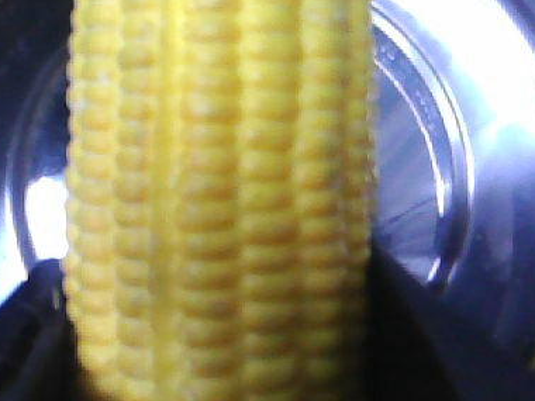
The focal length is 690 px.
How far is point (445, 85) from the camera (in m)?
0.199
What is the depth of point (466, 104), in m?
0.196
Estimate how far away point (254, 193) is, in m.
0.085
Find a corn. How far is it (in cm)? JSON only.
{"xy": [221, 175], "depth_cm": 8.4}
